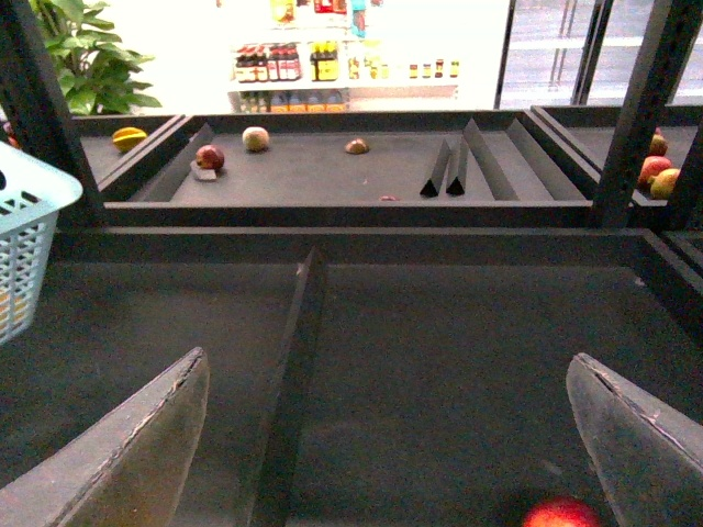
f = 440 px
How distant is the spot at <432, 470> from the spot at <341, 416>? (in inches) 5.2 in
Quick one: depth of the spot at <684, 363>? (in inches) 24.8 in
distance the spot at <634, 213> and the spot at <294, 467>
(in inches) 31.4 in
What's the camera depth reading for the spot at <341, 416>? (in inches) 22.3 in
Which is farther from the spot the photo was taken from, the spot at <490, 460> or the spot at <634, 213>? the spot at <634, 213>
